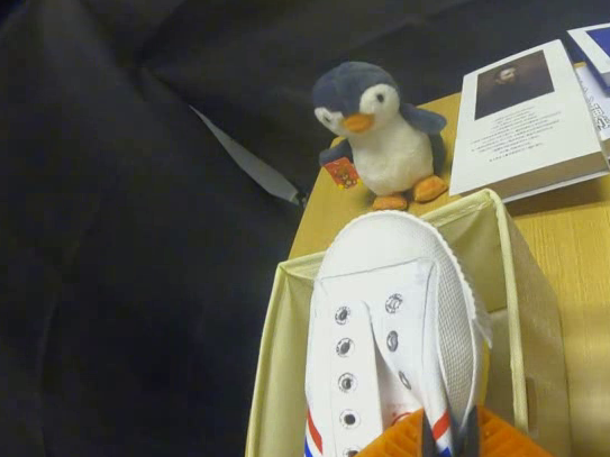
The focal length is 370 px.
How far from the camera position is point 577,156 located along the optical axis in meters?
0.25

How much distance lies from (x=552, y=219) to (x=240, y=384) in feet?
2.92

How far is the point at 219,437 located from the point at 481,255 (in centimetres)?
91.2

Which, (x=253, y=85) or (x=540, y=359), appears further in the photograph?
(x=253, y=85)

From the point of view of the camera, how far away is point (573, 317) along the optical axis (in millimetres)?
252

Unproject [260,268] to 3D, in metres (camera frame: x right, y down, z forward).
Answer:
(-0.130, 0.124, 1.035)

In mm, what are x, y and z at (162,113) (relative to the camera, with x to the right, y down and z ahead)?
(-414, -348, 905)

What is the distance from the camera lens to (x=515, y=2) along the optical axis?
456mm

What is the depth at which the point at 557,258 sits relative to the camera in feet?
0.96

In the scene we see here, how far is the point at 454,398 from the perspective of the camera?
0.11 metres

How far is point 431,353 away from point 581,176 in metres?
0.27

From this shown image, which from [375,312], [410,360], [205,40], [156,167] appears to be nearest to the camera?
[410,360]

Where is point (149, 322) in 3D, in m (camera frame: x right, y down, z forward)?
(-0.401, 0.236, 0.829)

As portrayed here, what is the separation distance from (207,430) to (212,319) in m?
0.33

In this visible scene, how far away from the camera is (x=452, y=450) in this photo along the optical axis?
98mm

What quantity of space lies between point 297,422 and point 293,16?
76.9cm

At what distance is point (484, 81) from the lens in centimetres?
43.5

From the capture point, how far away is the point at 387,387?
0.431 feet

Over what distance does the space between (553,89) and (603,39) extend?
140mm

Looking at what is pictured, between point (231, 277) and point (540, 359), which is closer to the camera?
point (540, 359)

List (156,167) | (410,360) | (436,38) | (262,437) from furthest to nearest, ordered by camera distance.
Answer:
1. (156,167)
2. (436,38)
3. (262,437)
4. (410,360)

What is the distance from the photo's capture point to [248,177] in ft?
3.45

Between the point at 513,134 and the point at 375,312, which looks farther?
the point at 513,134
